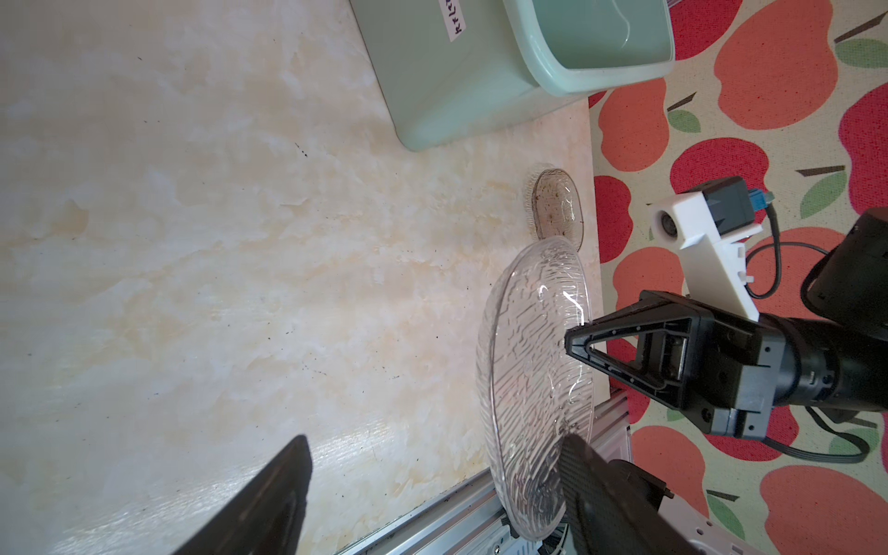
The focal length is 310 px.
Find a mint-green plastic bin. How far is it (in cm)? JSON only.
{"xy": [532, 54], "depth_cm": 20.1}
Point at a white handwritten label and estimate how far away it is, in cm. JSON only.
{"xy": [458, 21], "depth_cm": 24.2}
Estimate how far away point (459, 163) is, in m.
0.416
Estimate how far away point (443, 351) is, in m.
0.376
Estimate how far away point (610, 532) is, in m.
0.070
